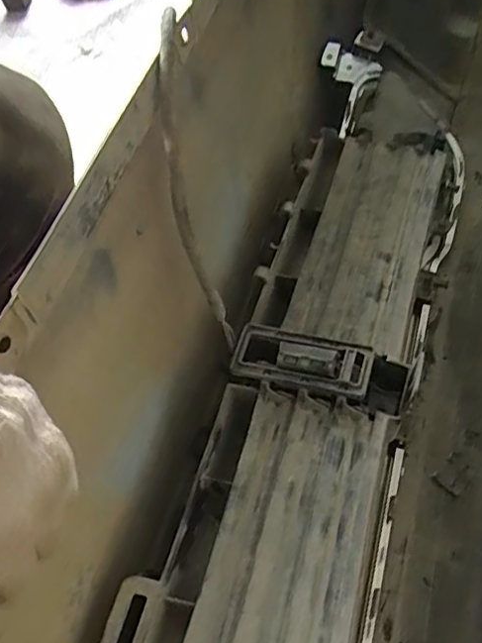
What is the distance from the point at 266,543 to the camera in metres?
0.44

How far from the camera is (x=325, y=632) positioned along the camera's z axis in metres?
0.40

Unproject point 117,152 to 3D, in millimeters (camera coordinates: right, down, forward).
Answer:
(-83, -113, 420)

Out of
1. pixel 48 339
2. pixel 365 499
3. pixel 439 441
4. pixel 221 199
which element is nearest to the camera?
pixel 48 339

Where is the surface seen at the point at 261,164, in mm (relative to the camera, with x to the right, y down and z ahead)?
(28, -202, 804)

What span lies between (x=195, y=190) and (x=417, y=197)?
24.2cm

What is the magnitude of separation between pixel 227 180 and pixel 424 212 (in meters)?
0.22

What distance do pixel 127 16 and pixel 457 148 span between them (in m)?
0.80

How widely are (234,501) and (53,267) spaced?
0.757 ft

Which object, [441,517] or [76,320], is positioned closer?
[76,320]

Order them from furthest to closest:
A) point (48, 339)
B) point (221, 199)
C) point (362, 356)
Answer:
1. point (221, 199)
2. point (362, 356)
3. point (48, 339)

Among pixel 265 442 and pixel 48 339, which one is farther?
pixel 265 442

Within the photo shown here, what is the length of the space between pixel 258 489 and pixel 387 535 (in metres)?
0.20

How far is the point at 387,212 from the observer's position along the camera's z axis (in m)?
0.64

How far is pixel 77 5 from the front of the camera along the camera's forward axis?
130.9cm

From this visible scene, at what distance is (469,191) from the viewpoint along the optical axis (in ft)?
2.96

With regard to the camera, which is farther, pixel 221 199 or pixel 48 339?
pixel 221 199

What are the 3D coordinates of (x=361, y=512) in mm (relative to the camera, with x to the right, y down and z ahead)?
(95, 150, 451)

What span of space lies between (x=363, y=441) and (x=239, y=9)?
50.9cm

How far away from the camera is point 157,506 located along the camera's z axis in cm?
53.2

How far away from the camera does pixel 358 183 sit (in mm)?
679

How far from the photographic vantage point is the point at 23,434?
0.25 metres

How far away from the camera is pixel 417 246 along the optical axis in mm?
618
